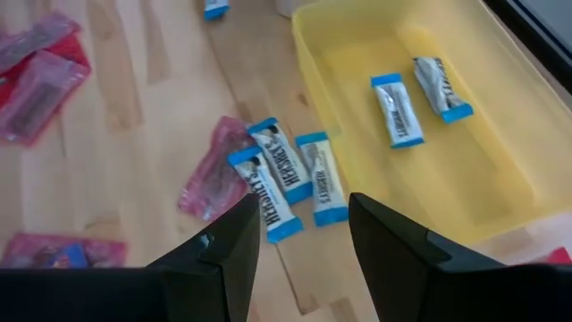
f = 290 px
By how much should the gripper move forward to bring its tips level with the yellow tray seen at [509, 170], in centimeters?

Along the tool axis, the yellow tray seen at [509, 170] sits beyond the tool tip by 16.9 cm.

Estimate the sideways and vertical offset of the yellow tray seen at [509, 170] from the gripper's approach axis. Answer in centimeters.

The in-plane displacement from the gripper axis to the yellow tray seen at [509, 170] amounts to 21.3 cm right and 5.5 cm down.

